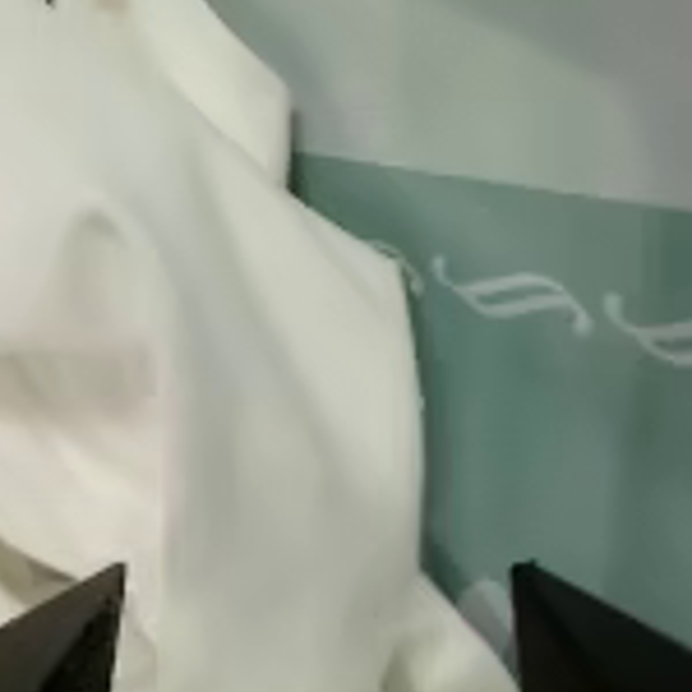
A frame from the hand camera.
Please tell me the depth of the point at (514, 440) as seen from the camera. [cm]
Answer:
Roughly 19.6 cm from the viewpoint.
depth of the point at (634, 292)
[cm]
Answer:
I'd say 16.9 cm.
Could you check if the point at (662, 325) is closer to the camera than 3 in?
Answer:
Nope
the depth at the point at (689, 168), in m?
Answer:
Maybe 0.158 m.
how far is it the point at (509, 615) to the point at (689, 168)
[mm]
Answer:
Best guess: 97 mm.
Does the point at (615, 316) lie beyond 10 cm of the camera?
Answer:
Yep
